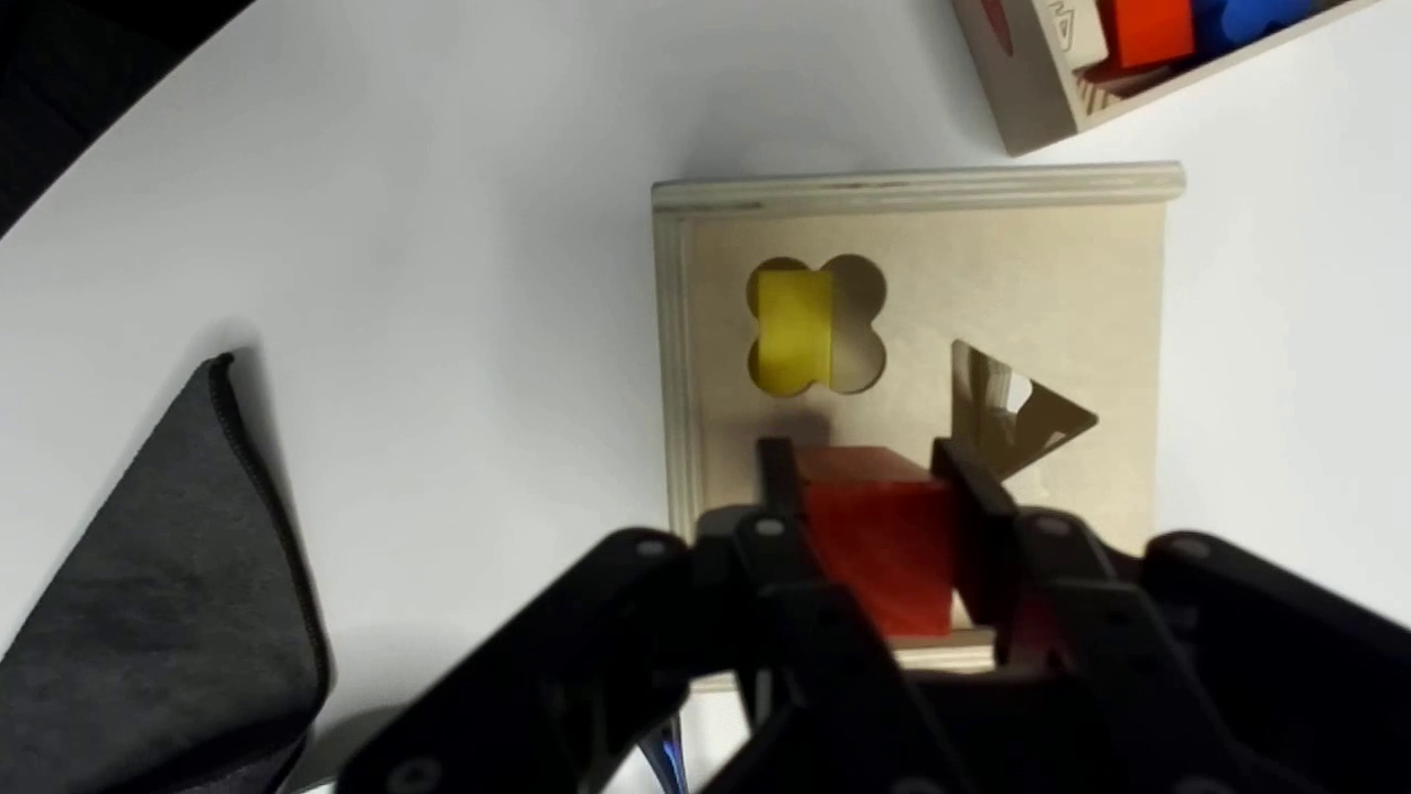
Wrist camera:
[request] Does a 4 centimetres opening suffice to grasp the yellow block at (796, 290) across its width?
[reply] Yes.
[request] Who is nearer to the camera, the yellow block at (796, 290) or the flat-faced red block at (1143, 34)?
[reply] The yellow block.
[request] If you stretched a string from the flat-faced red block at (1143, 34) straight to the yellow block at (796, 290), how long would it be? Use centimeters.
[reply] ~20.0 centimetres.
